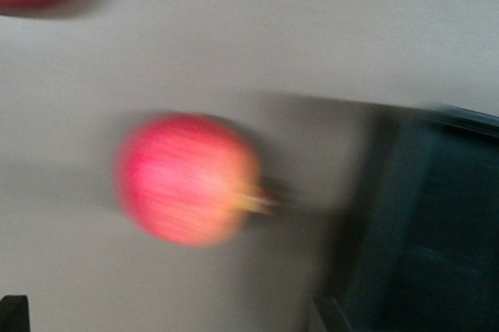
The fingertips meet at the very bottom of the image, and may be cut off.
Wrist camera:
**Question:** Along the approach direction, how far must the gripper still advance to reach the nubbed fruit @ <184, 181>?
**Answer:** About 0.091 m.

